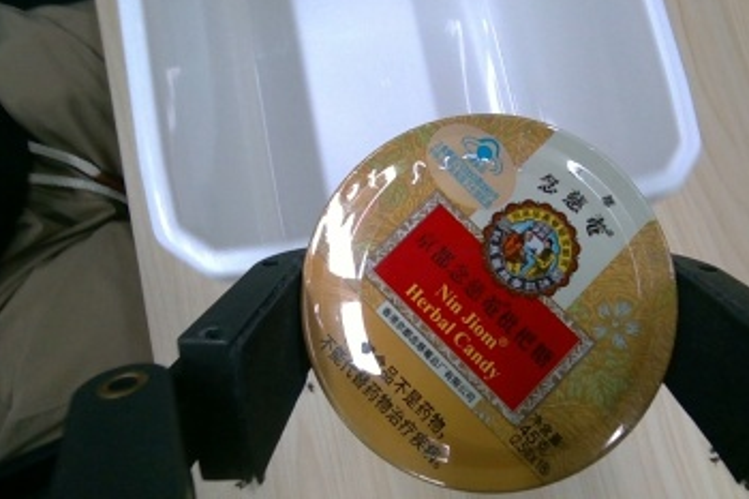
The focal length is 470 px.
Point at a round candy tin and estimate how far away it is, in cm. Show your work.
Position in the image: (488, 300)
Opposite edges: (304, 304), (675, 304)
Apparent span = 675 − 304 = 371 px
True span ≈ 6.5 cm
Distance from the camera = focal length × true span ÷ apparent span = 470 × 6.5 ÷ 371 = 8.2 cm
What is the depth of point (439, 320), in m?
0.080
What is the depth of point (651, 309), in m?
0.080
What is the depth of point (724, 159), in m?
0.306
